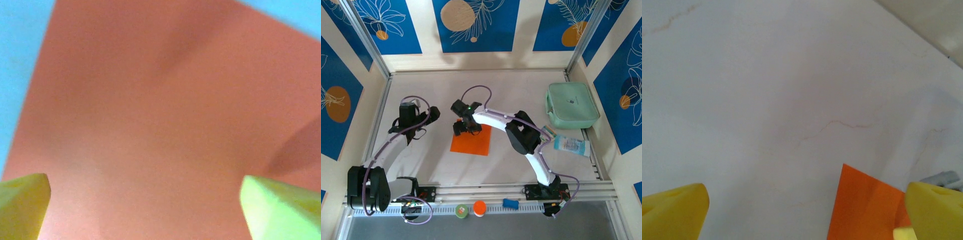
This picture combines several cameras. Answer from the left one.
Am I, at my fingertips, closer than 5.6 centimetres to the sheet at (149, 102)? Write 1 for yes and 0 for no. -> 1
